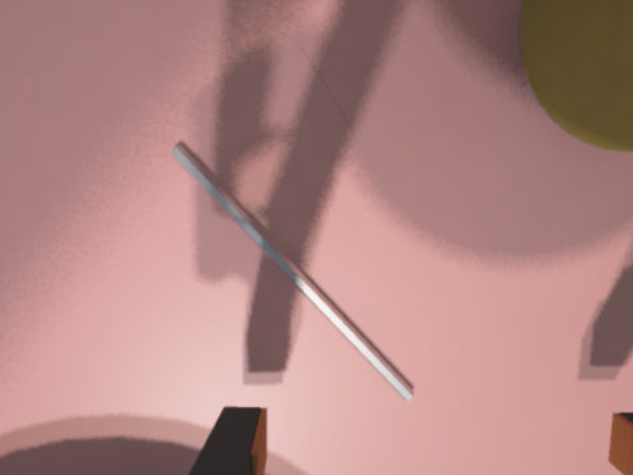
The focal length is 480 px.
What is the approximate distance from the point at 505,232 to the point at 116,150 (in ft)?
0.30

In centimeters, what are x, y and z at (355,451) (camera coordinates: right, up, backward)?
(1.0, -5.4, -12.0)

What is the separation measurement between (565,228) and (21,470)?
146mm

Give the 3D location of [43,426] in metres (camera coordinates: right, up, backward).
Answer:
(-0.067, -0.047, -0.116)

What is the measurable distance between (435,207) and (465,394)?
0.156ft

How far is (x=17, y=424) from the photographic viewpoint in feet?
0.38

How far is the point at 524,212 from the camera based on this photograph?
0.376 ft

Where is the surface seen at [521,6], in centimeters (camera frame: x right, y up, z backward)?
(4.3, 4.9, -10.5)

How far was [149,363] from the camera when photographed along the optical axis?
11.5cm

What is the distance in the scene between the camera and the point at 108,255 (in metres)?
0.11

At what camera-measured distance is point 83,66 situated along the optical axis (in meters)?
0.11

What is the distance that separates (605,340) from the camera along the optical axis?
0.12 meters

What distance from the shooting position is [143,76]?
107mm

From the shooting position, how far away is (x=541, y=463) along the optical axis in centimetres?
12.3

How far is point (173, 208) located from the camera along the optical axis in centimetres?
11.1
